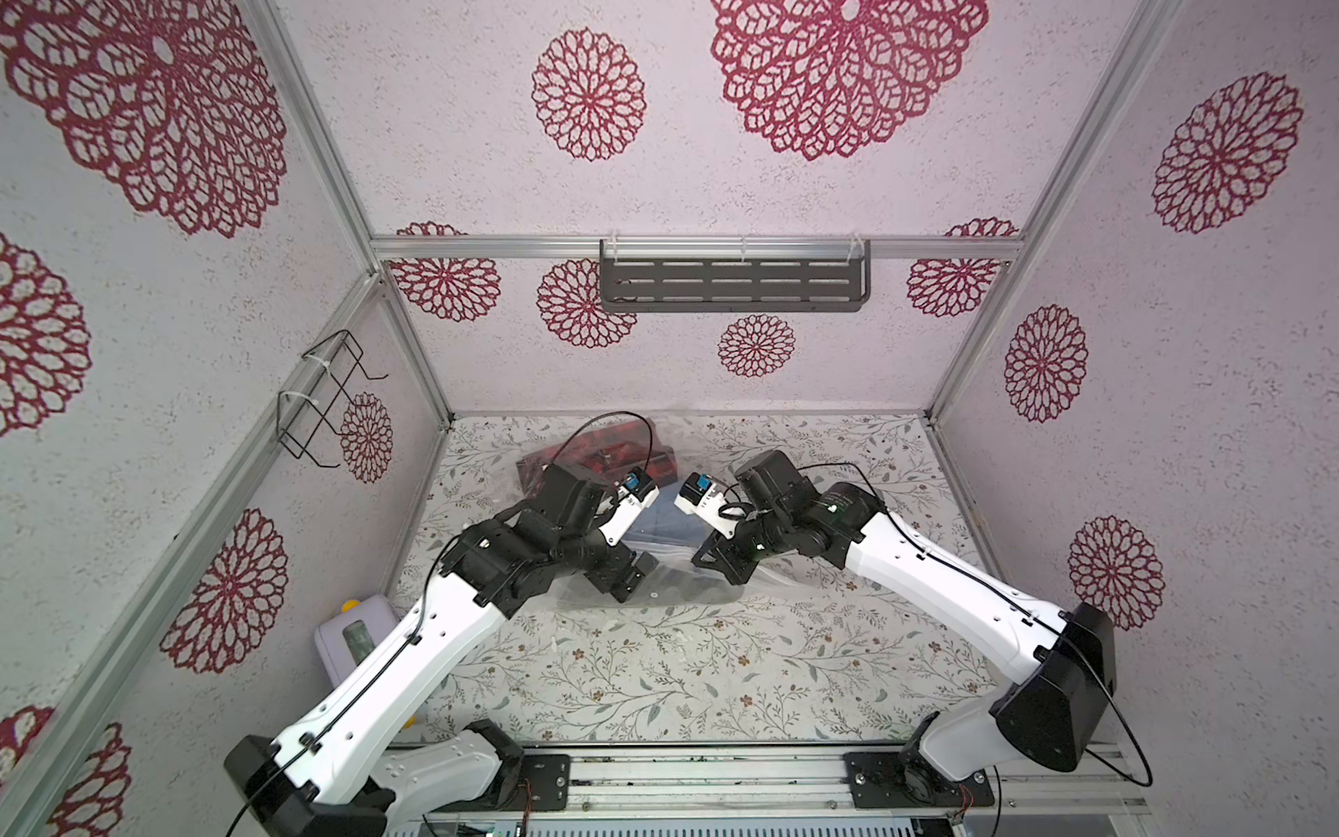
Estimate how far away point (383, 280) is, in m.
0.97
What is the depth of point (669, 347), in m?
1.15
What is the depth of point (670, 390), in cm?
123.7
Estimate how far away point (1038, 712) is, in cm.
43.5
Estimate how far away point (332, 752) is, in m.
0.39
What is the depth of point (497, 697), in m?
0.83
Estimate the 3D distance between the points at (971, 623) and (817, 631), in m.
0.47
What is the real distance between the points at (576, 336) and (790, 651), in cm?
75.6
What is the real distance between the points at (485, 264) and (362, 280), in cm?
21.8
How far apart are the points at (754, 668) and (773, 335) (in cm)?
68.0
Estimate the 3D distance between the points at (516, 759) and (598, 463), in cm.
58.4
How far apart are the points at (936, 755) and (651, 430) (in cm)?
78.7
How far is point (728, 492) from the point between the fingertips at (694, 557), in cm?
13.8
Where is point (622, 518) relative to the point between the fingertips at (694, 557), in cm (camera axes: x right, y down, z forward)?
-9.4, -7.2, -14.1
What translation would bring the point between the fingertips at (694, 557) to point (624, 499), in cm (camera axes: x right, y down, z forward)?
-9.0, -9.6, -15.1
